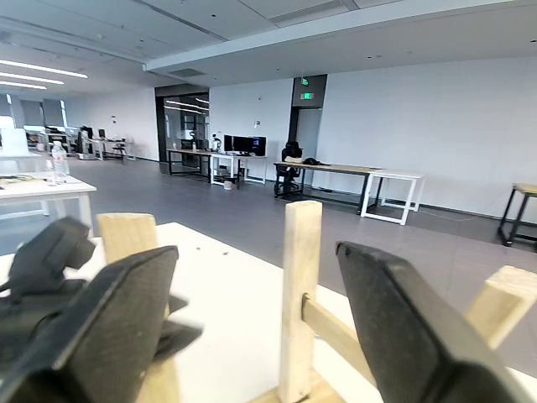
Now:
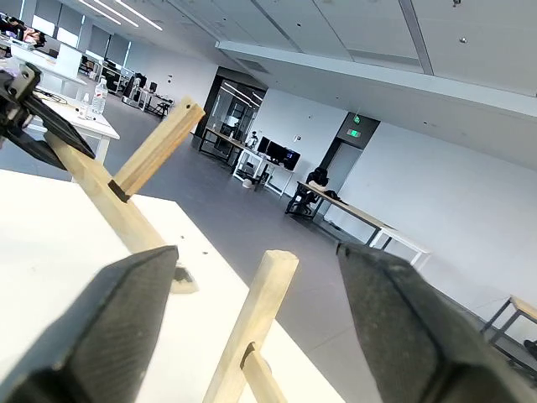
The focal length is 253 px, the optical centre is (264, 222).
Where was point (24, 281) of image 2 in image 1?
hidden
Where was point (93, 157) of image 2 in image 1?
moved
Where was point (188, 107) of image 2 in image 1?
moved
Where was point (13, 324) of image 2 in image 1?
hidden
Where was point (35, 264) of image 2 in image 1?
hidden
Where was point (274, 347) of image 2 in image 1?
[328, 303]
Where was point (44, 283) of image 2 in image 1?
hidden
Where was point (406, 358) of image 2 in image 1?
on the gripper
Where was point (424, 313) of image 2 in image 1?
on the gripper
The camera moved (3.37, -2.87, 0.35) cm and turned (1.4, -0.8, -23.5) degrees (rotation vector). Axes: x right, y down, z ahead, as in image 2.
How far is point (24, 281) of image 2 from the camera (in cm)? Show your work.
In image 1: hidden, so can't triangulate
Depth ≈ 35.3 cm
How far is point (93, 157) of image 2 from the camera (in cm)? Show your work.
In image 1: it moved, so can't triangulate
Depth ≈ 30.2 cm
